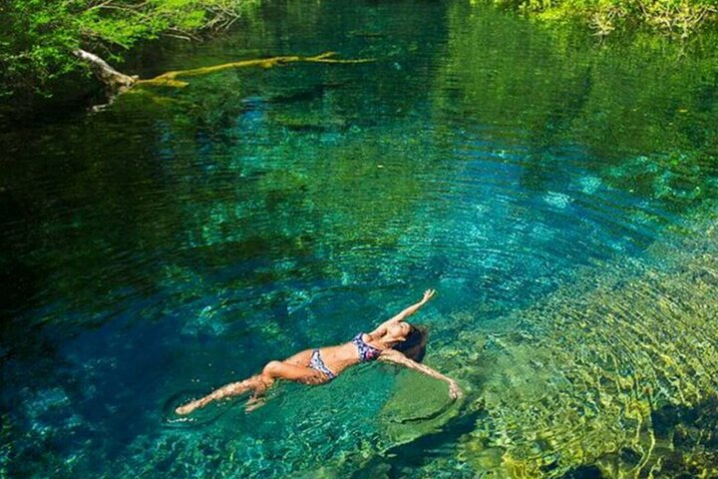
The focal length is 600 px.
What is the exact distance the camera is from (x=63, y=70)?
66.7 ft

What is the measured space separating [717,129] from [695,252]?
28.9ft

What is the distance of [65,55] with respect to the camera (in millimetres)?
19562

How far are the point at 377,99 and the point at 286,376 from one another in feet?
52.7

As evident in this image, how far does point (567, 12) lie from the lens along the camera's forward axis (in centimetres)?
4050

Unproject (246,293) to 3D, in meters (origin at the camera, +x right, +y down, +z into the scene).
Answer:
(-1.84, 0.89, 9.89)

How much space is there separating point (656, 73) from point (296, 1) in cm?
3706

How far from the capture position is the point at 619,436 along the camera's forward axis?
7.07 metres

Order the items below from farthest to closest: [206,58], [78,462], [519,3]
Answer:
[519,3] → [206,58] → [78,462]

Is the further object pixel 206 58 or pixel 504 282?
pixel 206 58

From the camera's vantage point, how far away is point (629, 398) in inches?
300

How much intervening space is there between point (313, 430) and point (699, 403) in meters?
4.83

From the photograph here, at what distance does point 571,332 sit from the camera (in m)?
8.95

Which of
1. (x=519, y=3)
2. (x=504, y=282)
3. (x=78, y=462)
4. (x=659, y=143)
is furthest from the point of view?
(x=519, y=3)

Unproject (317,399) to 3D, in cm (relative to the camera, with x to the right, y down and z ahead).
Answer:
(-53, 206, 775)

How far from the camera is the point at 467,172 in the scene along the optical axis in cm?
1455

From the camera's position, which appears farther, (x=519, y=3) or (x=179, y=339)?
(x=519, y=3)

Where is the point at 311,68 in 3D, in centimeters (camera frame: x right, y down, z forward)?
(-214, -773, 2720)

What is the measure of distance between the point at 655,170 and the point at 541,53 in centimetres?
1580

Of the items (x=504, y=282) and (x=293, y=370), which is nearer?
(x=293, y=370)

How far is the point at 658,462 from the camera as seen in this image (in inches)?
265

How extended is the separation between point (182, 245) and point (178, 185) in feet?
10.1

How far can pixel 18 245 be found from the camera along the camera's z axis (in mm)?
11086
